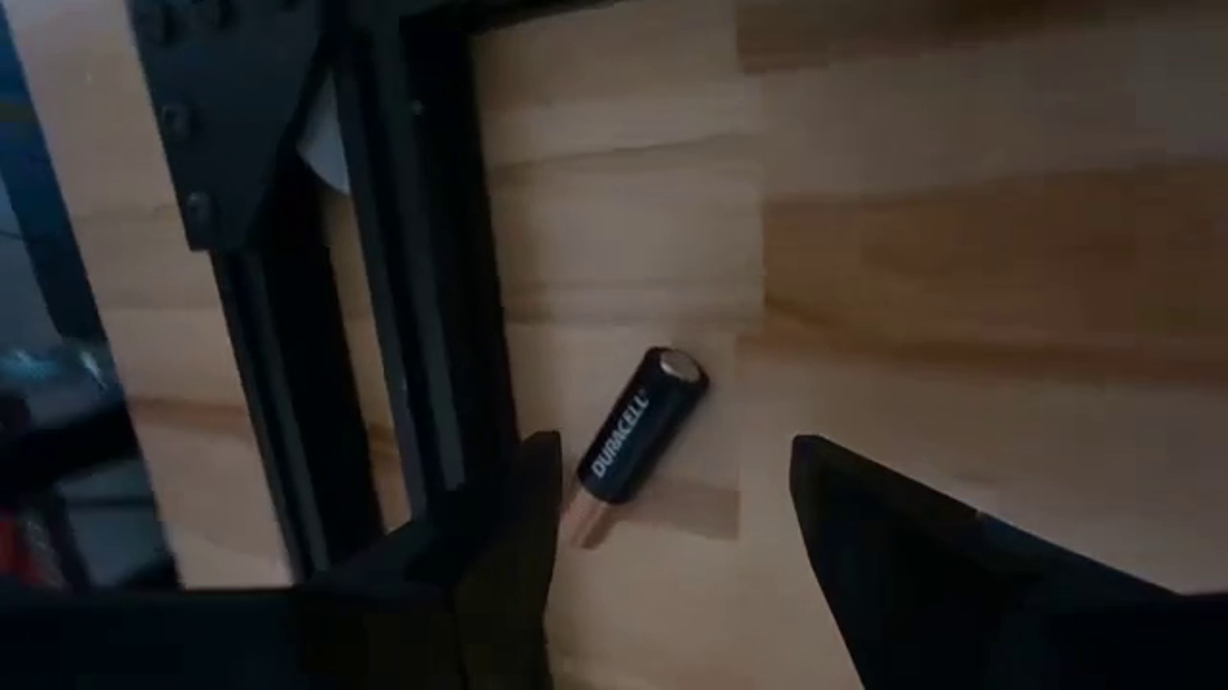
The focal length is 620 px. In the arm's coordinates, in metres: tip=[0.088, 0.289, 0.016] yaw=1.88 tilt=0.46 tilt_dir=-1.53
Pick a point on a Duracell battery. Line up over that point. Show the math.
Duracell battery: pixel (666, 386)
Going straight down, the gripper lands at: (707, 427)
Error right in the picture ≈ -0.006 m
Error up in the picture ≈ 0.009 m
Picture right, in the arm's axes = (cos(yaw), sin(yaw)) = (cos(1.88), sin(1.88)) = (-0.304, 0.953)
Picture up, in the arm's axes = (-sin(yaw), cos(yaw)) = (-0.953, -0.304)
Move = error right * picture right + error up * picture up = -0.006 * (-0.304, 0.953) + 0.009 * (-0.953, -0.304) = (-0.007, -0.008) m
Target = tip + move = (0.088, 0.289) + (-0.007, -0.008) = (0.081, 0.281) m
Distance to move = sqrt((-0.007)^2 + (-0.008)^2) = 0.011 m
Lined up before moving (within 0.02 m)? 0.011 < 0.02, so yes
